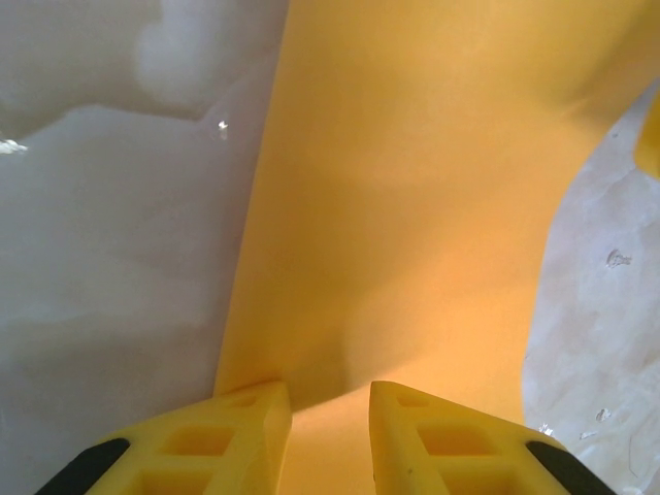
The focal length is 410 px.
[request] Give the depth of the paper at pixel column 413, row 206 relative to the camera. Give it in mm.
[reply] 92 mm
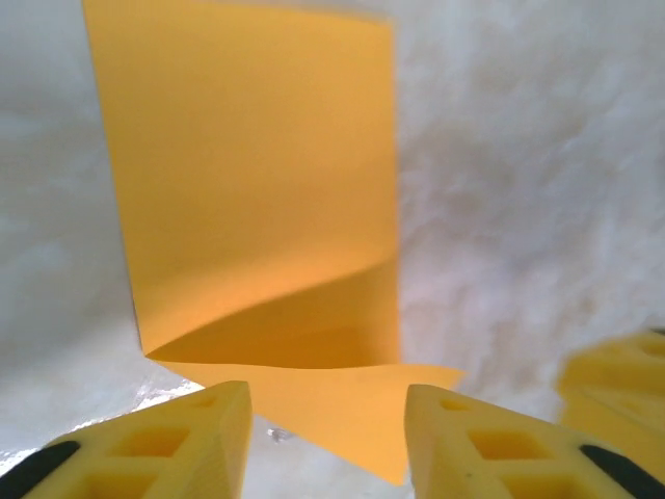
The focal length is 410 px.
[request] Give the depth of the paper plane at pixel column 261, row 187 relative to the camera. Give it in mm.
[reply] 128 mm
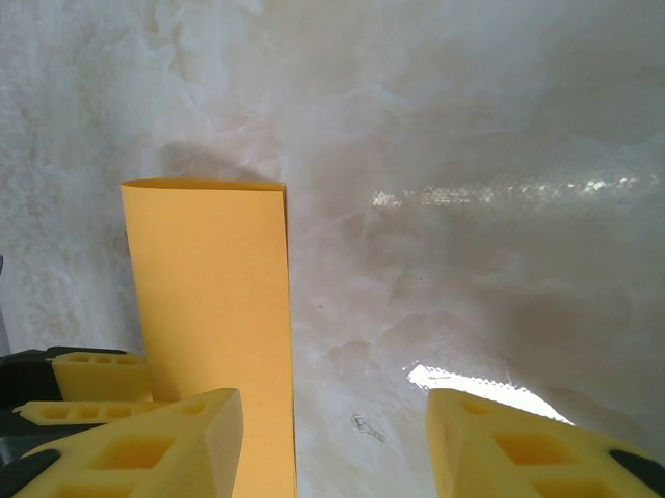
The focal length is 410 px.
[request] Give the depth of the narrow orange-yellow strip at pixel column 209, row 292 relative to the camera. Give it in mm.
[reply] 163 mm
